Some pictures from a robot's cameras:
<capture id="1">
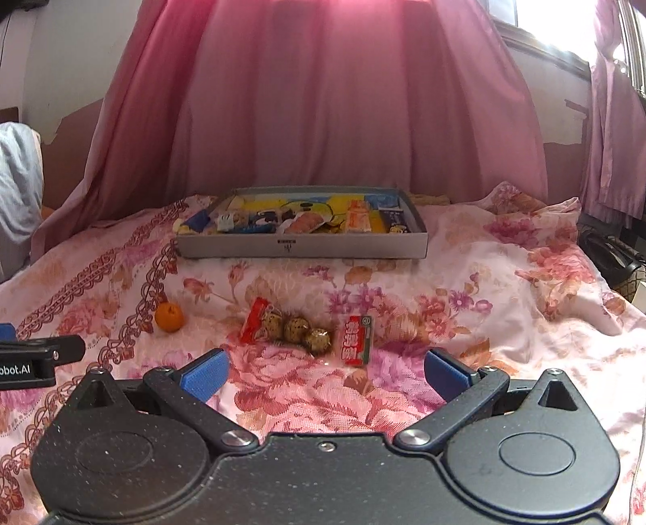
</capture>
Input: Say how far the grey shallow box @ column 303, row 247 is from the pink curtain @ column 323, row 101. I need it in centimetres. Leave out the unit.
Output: 43.0
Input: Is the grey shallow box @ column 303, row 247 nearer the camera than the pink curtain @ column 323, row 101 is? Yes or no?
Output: yes
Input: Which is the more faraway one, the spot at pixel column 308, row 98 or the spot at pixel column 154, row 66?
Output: spot at pixel column 308, row 98
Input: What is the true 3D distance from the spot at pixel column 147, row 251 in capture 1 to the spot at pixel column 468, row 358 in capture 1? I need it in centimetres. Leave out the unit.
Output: 48.1
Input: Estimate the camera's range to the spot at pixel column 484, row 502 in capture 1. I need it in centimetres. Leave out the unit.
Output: 3.5
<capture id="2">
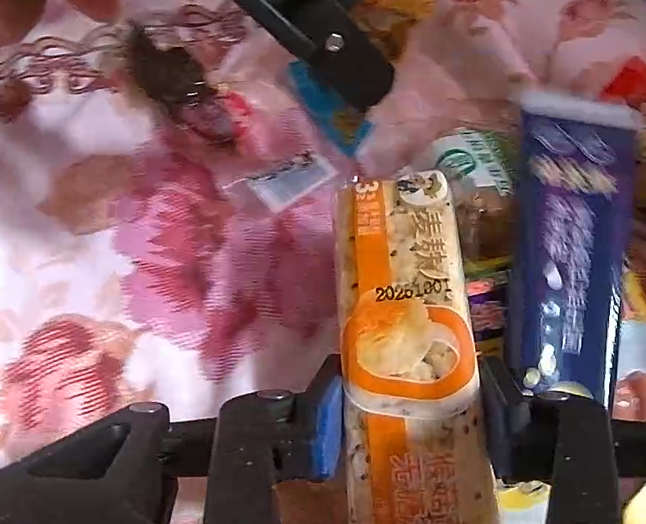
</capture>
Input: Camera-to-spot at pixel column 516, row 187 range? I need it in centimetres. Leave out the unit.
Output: 18.9
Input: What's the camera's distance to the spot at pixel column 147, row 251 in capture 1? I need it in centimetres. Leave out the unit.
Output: 41.6
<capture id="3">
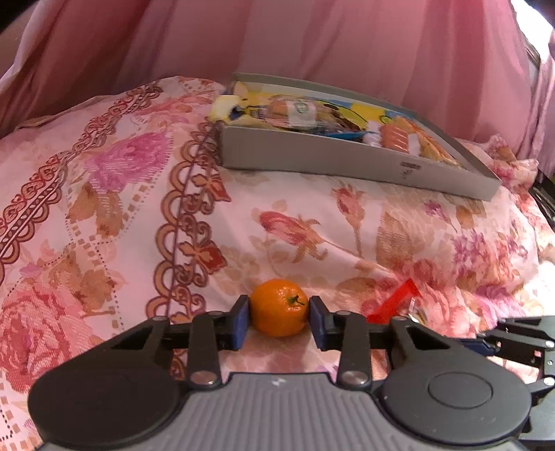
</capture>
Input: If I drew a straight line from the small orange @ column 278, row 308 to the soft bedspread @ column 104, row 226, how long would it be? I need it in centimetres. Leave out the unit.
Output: 14.1
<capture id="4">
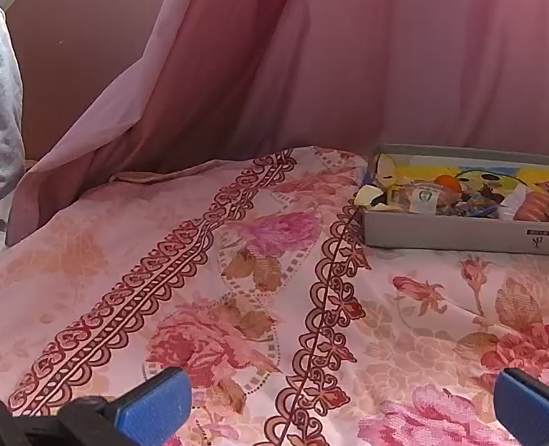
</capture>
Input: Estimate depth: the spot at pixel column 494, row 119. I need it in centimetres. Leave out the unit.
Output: 72.9
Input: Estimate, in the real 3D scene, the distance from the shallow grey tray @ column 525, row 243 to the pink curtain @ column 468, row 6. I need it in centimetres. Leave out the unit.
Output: 47.3
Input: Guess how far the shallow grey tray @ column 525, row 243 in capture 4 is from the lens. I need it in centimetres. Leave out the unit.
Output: 40.8
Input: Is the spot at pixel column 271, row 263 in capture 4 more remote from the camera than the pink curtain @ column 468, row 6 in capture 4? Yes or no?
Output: no
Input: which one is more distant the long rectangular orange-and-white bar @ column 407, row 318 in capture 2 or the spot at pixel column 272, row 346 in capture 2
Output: spot at pixel column 272, row 346 in capture 2
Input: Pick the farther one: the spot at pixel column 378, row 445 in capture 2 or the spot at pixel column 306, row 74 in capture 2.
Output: spot at pixel column 306, row 74 in capture 2
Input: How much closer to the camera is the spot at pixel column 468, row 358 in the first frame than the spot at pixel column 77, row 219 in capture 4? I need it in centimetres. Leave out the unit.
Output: 19.1
